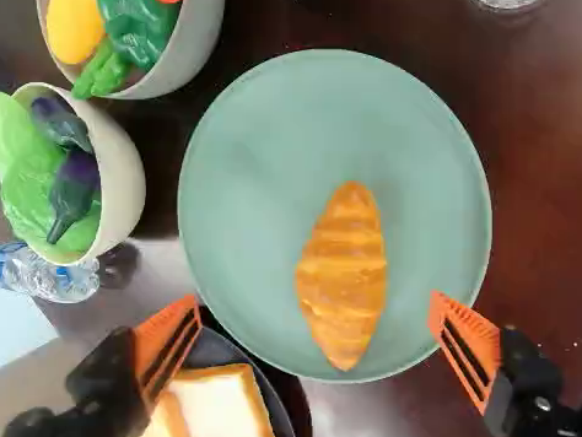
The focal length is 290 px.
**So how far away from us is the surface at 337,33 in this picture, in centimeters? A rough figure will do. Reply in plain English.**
Relative to the camera, the surface at 337,33 sits at a depth of 22 centimeters.

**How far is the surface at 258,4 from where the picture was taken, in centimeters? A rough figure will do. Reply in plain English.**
Measured from the camera, the surface at 258,4 is 24 centimeters away.

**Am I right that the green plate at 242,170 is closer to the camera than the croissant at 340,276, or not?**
nope

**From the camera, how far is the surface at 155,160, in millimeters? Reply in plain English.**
The camera is separated from the surface at 155,160 by 311 millimeters.

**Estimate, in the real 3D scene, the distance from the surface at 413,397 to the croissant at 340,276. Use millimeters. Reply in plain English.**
The distance from the surface at 413,397 to the croissant at 340,276 is 127 millimeters.

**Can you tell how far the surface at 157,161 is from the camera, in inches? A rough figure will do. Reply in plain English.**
The range from the camera to the surface at 157,161 is 12 inches.

